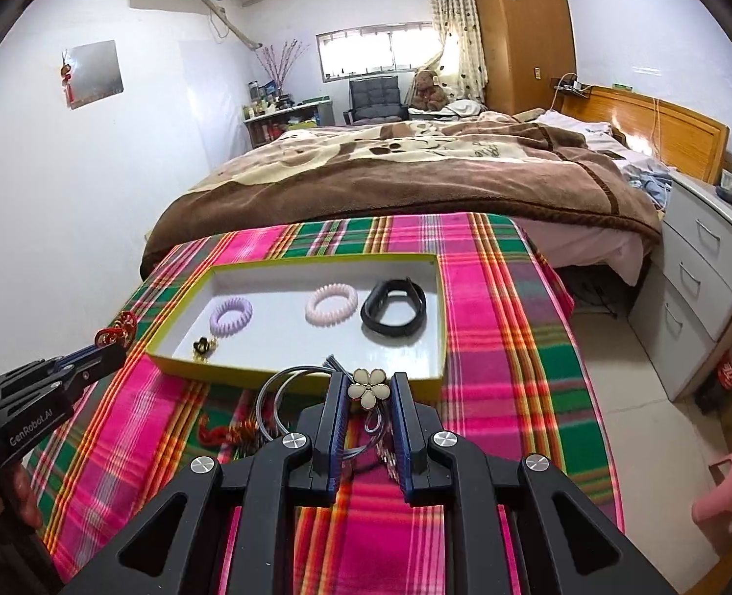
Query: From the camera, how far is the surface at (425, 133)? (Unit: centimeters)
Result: Looks like 124.9 centimeters.
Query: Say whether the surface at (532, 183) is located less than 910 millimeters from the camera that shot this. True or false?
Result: True
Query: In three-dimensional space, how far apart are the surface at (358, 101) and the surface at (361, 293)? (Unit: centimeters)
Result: My estimate is 272.5 centimeters.
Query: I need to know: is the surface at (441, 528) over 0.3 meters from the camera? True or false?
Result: False
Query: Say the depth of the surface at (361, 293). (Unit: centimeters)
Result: I'd say 31.0 centimeters.
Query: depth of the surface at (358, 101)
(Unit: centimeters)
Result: 235.6 centimeters, roughly.
